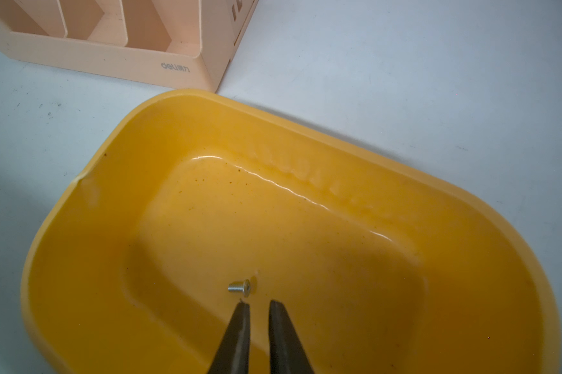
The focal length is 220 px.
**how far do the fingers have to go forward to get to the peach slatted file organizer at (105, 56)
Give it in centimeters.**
Approximately 19.8 centimeters.

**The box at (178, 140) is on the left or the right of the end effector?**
Easy: left.

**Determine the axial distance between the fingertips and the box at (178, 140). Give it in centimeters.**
12.6 centimeters more.

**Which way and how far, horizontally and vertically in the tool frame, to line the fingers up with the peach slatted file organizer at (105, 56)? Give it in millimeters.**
It's 158 millimeters to the left and 105 millimeters up in the gripper's frame.

